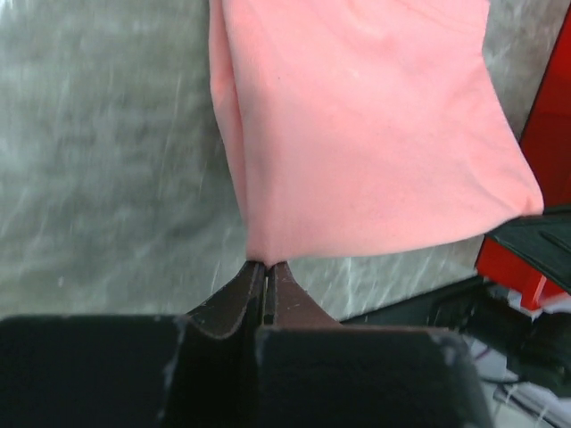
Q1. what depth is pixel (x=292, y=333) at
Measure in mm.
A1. 33 mm

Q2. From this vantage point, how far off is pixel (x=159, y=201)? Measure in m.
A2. 0.193 m

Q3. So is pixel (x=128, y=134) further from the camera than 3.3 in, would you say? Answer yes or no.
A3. yes

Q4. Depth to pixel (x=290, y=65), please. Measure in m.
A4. 0.189 m

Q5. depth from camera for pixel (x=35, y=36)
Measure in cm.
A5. 14.1 cm

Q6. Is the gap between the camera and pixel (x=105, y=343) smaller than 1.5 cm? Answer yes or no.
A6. no

